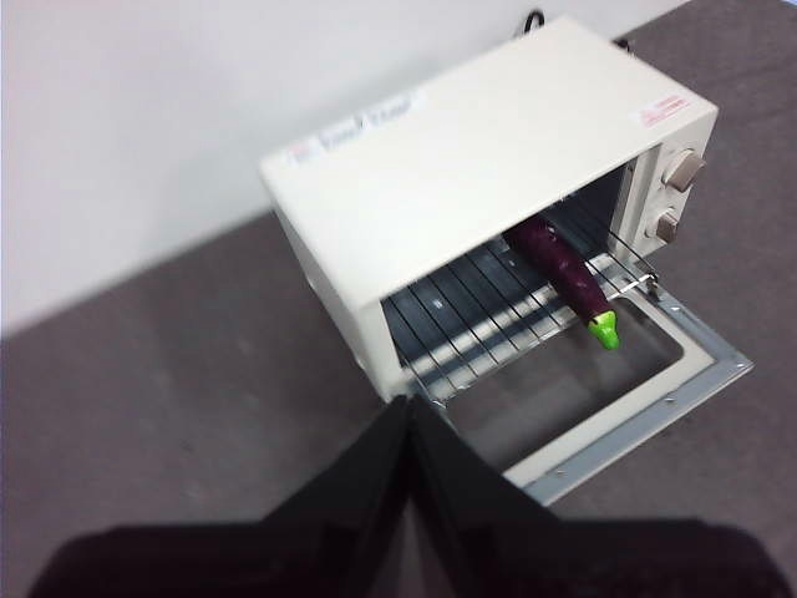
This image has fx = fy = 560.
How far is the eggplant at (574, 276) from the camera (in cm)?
49.9
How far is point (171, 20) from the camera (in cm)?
58.0
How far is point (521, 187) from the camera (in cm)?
45.8
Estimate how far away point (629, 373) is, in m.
0.574
